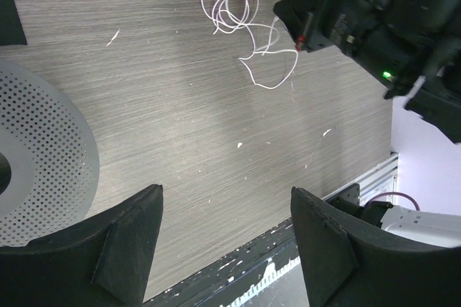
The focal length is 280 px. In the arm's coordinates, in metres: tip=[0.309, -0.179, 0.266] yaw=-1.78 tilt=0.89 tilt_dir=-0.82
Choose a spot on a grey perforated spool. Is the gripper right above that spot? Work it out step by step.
Grey perforated spool: pixel (16, 141)
Spot straight below the gripper: (114, 139)
Gap right in the image ≈ -0.096 m
Gap up in the image ≈ 0.013 m
Image right, in the arm's axes = (cos(yaw), sin(yaw)) = (cos(-1.78), sin(-1.78)) = (-0.208, -0.978)
Image up, in the arm's axes = (-sin(yaw), cos(yaw)) = (0.978, -0.208)
Move = gap right * image right + gap up * image up = -0.096 * (-0.208, -0.978) + 0.013 * (0.978, -0.208) = (0.033, 0.091) m
Target = tip + move = (0.309, -0.179) + (0.033, 0.091) = (0.342, -0.088) m
Distance to move = sqrt(0.033^2 + 0.091^2) = 0.097 m
Lined up (within 0.02 m)? 0.097 >= 0.02, so no
